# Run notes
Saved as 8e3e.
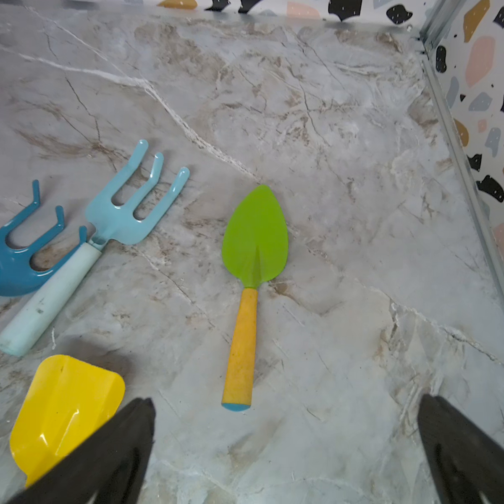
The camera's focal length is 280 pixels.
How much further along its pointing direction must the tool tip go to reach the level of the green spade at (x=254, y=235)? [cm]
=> 22.3
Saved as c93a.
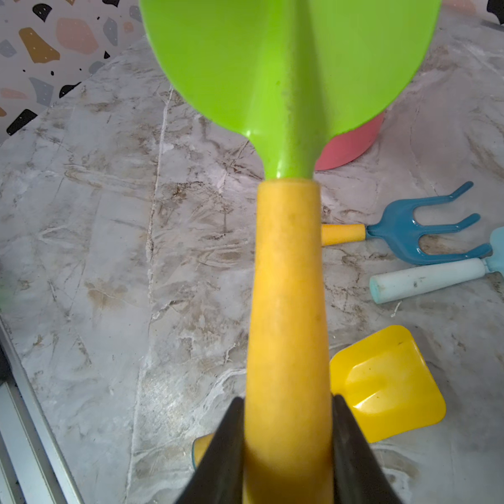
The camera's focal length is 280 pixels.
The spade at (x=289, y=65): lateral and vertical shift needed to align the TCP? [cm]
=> left 0.1, up 9.6
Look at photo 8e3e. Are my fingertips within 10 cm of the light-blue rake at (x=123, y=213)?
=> no
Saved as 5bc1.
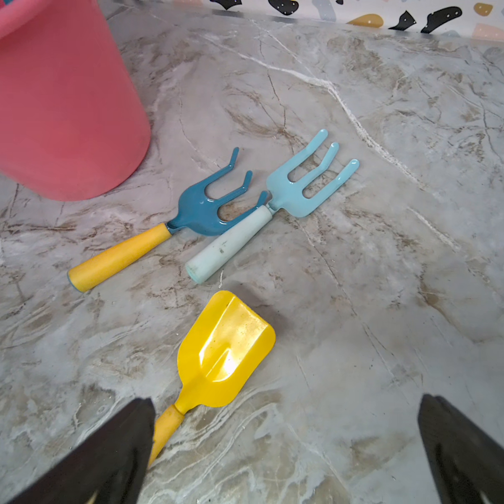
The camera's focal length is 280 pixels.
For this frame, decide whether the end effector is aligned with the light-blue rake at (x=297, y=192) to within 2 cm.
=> yes
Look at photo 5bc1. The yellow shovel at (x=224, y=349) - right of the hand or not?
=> no
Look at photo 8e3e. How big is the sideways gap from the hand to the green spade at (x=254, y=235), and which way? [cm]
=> left 4.1
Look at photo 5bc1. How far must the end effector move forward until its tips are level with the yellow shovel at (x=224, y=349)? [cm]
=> 13.4
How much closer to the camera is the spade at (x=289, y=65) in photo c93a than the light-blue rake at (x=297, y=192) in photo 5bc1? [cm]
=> 24.3
